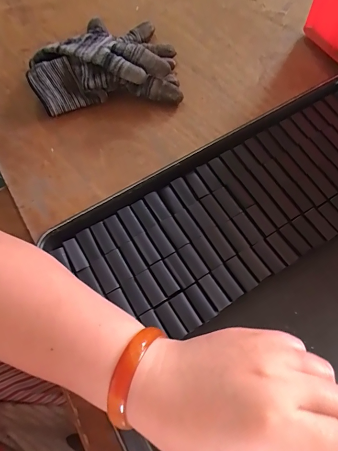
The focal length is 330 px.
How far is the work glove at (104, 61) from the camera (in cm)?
38.2
